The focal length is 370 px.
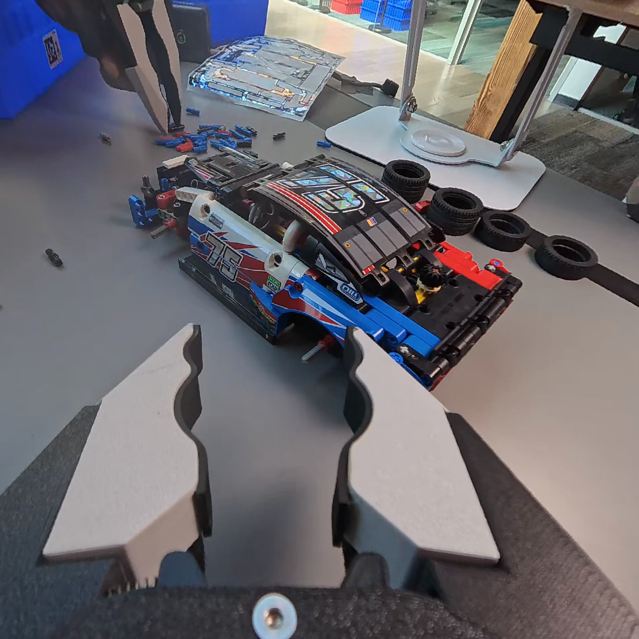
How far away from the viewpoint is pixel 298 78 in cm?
53.0

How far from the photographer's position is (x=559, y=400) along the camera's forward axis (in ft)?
0.782

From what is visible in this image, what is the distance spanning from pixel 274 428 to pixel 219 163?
19.5 centimetres

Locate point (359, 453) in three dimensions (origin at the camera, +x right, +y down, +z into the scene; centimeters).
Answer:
(0.8, 2.9, 7.8)

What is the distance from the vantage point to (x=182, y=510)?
0.204ft

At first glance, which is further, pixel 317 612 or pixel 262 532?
pixel 262 532

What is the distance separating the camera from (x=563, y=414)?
23.1cm

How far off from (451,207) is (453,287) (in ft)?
0.468

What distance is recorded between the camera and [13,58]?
360mm

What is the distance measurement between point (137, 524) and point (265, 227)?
0.197 m

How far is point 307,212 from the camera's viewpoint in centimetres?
20.5

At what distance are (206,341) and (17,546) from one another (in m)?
0.170

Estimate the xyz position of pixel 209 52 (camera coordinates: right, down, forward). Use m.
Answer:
(-0.168, -0.390, 0.577)

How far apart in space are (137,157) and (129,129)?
6.5 cm

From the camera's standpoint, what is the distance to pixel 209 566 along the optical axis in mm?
138

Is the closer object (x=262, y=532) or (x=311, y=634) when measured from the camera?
(x=311, y=634)

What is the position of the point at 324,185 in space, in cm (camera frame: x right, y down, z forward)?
(0.1, -7.7, 22.7)

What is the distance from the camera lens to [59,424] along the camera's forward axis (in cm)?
16.5

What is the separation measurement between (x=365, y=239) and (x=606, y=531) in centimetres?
18.5

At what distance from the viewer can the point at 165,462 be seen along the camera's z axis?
2.78 inches
